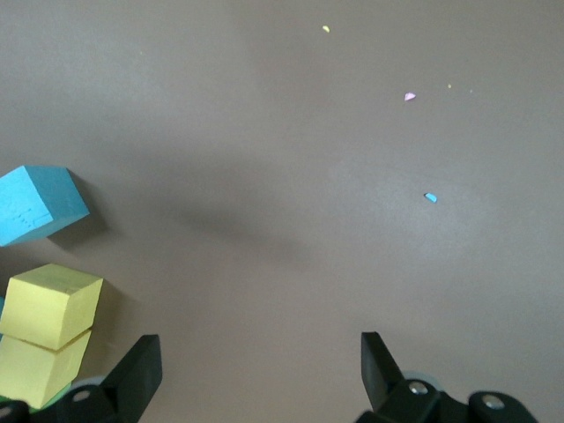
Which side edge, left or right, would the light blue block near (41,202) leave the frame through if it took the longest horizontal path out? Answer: right
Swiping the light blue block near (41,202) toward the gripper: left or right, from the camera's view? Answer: right
